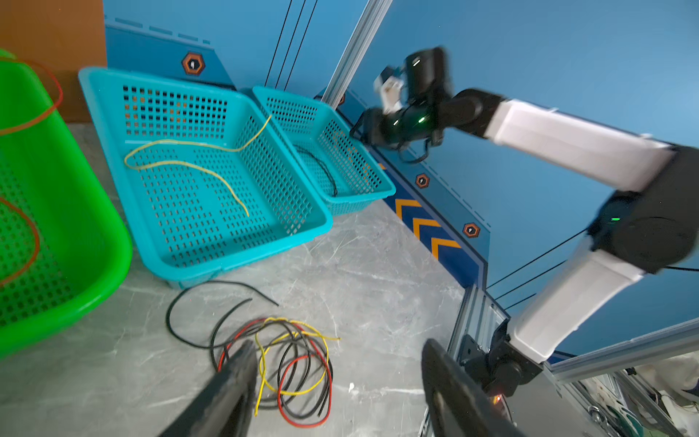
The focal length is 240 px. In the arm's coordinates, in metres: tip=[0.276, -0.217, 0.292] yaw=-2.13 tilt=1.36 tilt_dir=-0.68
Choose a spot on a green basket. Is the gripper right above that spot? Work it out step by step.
Green basket: pixel (62, 287)
Going straight down, the gripper lands: below the image
Error right in the image ≈ -0.202 m
Error up in the image ≈ 0.114 m
Image right, in the arm's axes = (cos(yaw), sin(yaw)) = (cos(-2.13), sin(-2.13)) = (-0.531, -0.848)
Image up, in the arm's axes = (-sin(yaw), cos(yaw)) = (0.848, -0.531)
Move = error right × image right + error up × image up = -0.202 × (-0.531, -0.848) + 0.114 × (0.848, -0.531) = (0.204, 0.111) m
Target = tip + move = (0.276, -0.217) + (0.204, 0.111) = (0.480, -0.106) m
Length of the move = √(0.204² + 0.111²) = 0.232 m
Lined up (within 0.02 m)? 0.232 ≥ 0.02, so no
